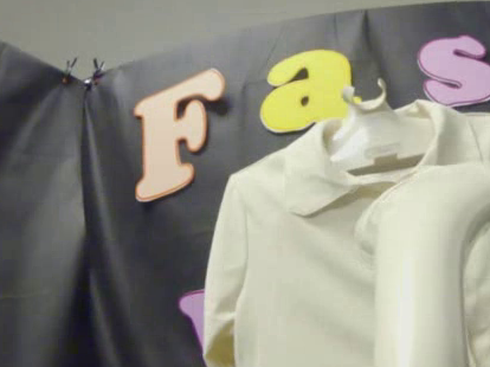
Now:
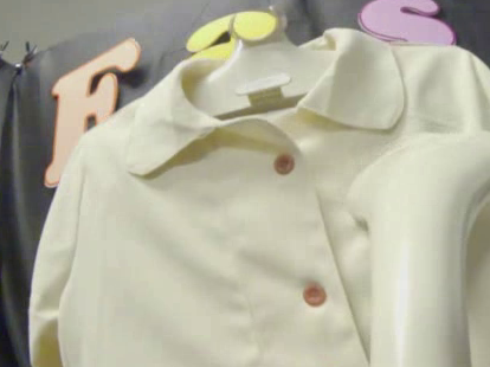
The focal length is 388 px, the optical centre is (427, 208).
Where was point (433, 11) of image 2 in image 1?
[481, 53]
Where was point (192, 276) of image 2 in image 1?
[352, 284]
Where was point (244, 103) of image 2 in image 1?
[369, 162]
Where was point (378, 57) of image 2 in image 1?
[461, 130]
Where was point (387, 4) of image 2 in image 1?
[441, 46]
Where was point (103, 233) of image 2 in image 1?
[273, 256]
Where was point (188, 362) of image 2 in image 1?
[349, 340]
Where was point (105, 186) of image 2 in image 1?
[270, 221]
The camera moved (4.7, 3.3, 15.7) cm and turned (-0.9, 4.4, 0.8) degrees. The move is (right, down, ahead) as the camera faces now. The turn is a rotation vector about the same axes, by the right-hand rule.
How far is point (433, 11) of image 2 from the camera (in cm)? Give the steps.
Match in image 1: (481, 53)
Lens distortion: too large to triangulate
Depth by eye ≈ 78.1 cm
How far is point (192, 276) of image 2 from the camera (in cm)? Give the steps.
Match in image 1: (352, 284)
Lens distortion: too large to triangulate
Depth by eye ≈ 21.0 cm
